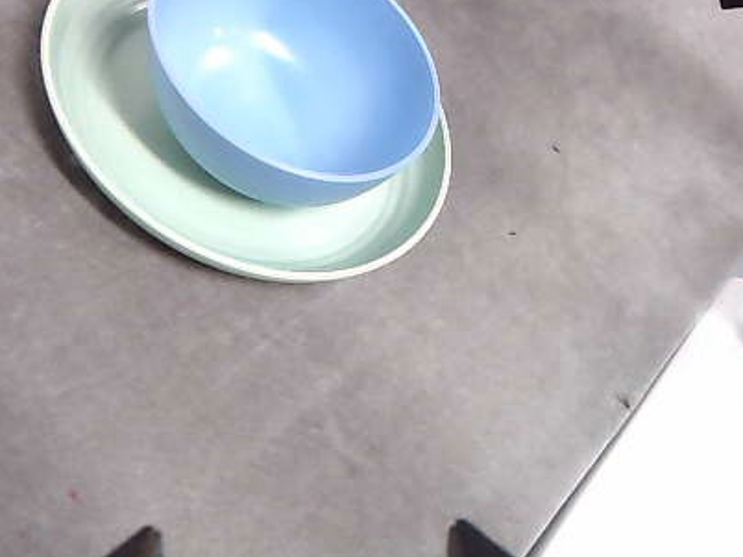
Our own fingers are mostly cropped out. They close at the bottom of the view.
claw alignment to the blue bowl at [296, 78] ... Left by 0.3 in / up by 1.9 in.
the green plate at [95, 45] from gripper fingertips ... 12.9 in.
the blue bowl axial distance ahead of gripper ... 13.8 in.
